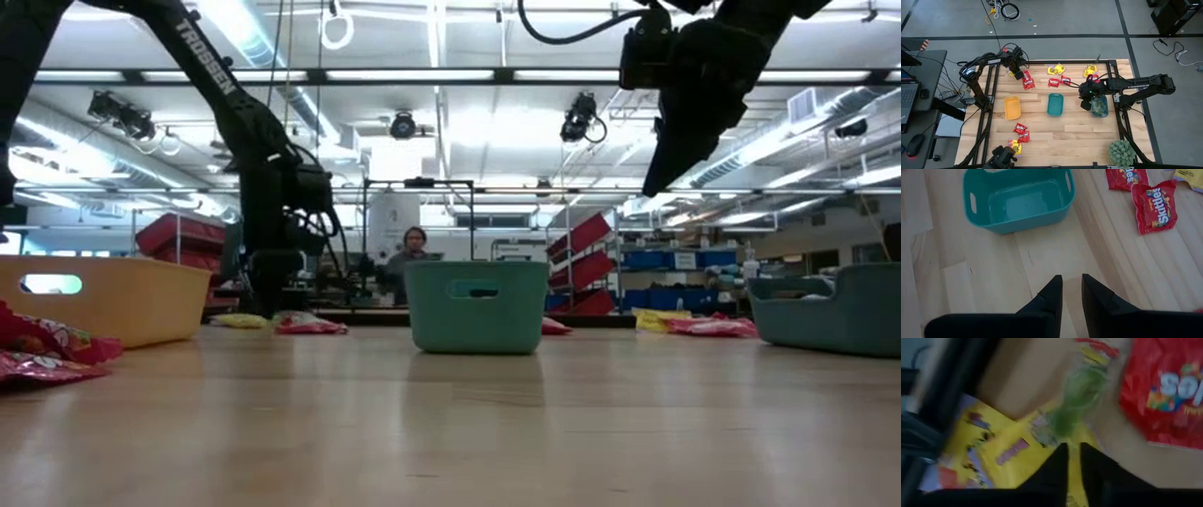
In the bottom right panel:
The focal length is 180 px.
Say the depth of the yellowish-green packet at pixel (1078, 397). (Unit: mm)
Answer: 109
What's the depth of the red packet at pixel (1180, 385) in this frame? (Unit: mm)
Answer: 90
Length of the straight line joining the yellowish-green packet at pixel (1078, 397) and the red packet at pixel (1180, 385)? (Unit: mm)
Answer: 54
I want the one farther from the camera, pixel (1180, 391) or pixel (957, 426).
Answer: pixel (957, 426)
